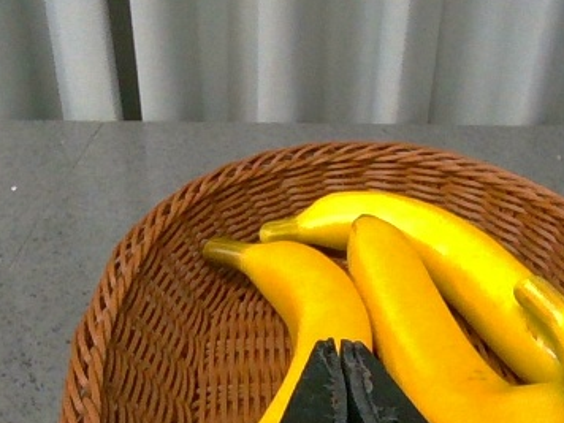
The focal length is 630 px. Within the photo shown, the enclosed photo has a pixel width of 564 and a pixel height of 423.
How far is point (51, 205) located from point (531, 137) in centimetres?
44.4

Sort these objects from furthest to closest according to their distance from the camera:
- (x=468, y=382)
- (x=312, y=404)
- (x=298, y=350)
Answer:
(x=298, y=350) → (x=468, y=382) → (x=312, y=404)

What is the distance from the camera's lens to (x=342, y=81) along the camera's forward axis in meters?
0.637

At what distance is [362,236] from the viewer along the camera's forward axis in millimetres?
342

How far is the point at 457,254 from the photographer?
1.110 feet

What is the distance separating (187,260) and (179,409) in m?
0.089

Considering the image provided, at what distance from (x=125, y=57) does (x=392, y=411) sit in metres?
0.581

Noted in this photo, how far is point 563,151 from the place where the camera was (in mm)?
586

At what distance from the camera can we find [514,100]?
2.110 feet

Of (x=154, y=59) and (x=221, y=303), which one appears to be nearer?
(x=221, y=303)

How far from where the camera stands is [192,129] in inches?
23.83

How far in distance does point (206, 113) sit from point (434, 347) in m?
0.445

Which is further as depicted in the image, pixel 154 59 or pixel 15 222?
pixel 154 59

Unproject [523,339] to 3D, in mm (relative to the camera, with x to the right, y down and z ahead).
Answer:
(113, 60, 296)

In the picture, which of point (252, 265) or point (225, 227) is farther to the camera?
point (225, 227)

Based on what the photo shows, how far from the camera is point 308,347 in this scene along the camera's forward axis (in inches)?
10.70

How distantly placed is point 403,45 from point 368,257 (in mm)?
332

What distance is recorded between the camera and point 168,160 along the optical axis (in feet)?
1.777

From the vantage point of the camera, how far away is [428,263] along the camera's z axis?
1.135 ft

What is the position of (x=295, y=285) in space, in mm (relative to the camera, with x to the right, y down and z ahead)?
(7, 37, 313)

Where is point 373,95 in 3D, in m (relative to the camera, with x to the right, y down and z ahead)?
(0.091, -0.116, 0.638)

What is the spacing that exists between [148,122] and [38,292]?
272mm

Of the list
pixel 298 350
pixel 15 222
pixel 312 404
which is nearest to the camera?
pixel 312 404
